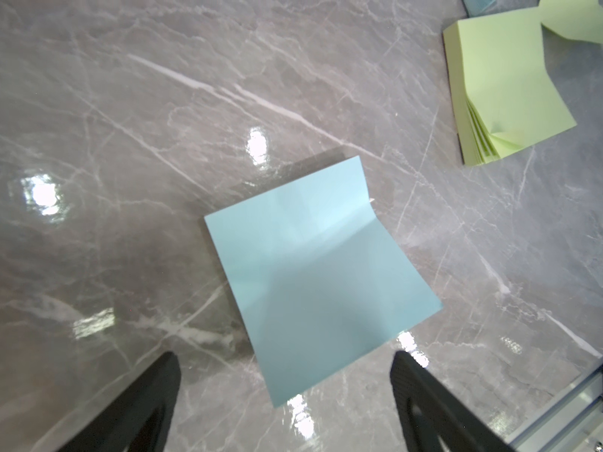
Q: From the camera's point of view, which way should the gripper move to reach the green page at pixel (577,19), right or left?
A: Right.
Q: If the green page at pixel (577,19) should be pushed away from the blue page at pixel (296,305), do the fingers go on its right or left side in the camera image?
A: Left.
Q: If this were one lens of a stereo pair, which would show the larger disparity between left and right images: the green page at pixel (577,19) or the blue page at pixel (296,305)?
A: The blue page.
